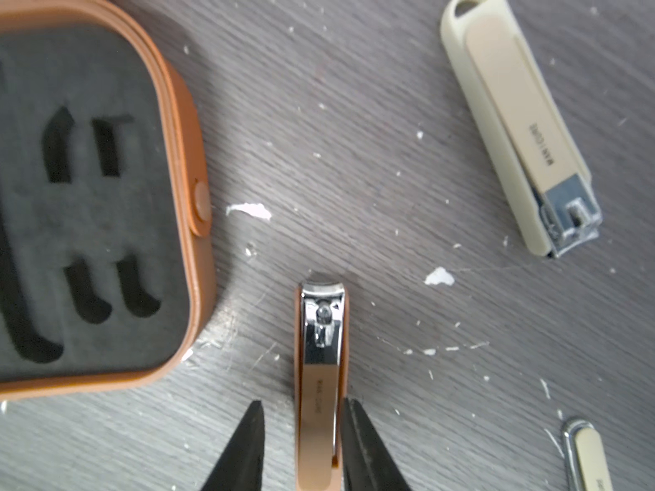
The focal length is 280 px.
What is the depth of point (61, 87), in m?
0.080
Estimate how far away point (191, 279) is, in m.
0.084
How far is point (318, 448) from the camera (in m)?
0.099
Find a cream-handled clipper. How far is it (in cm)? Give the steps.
Location: (322, 301)
Opposite edges: (295, 388), (346, 388)
Size in pixels = 346 − 295 = 51 px
Actual size ≈ 1.7 cm
Depth = focal length × actual size ÷ size in pixels = 280 × 1.7 ÷ 51 = 9.3 cm
